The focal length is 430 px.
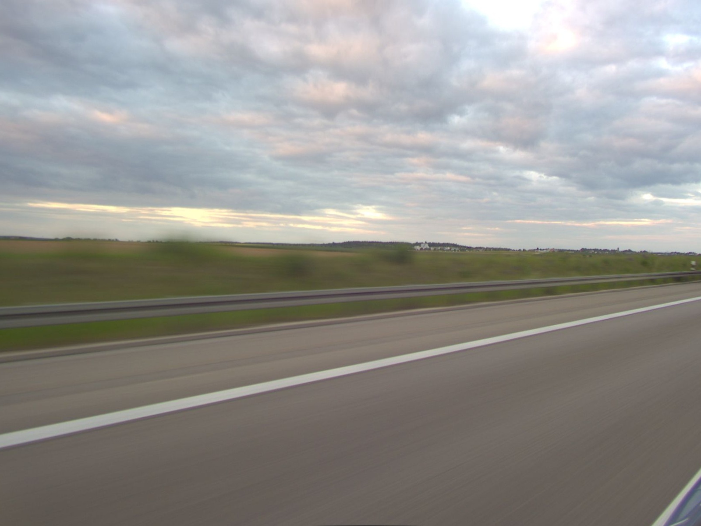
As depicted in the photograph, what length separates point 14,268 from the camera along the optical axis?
30.4 ft

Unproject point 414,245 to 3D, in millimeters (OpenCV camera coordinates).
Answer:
(2480, -642, 16541)

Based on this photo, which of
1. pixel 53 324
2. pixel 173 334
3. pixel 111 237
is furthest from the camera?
pixel 111 237

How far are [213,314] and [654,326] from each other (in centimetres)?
938

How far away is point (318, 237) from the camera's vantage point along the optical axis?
1417 cm

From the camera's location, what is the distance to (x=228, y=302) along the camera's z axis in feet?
27.6

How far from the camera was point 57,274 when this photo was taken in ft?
31.2

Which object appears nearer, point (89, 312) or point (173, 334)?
point (89, 312)

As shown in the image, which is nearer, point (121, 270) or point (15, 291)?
point (15, 291)

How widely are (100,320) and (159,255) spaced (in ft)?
14.5

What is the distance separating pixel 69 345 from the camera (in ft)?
23.0

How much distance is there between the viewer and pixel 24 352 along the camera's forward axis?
6.51 meters

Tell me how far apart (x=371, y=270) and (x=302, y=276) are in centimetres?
292

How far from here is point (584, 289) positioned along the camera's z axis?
1836 cm

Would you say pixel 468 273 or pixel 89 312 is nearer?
pixel 89 312

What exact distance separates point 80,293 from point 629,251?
3463 centimetres

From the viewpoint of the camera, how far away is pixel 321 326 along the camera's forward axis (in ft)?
30.3

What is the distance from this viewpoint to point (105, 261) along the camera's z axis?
10.4 metres

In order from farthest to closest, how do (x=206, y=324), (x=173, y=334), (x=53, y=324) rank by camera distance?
(x=206, y=324) > (x=173, y=334) > (x=53, y=324)

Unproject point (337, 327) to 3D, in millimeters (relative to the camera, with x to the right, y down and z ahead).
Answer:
(-267, 1292, 9138)

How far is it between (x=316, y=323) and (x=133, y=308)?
3.63 meters

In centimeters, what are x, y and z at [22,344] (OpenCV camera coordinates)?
(-505, 121, 695)

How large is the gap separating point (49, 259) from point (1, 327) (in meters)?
3.96
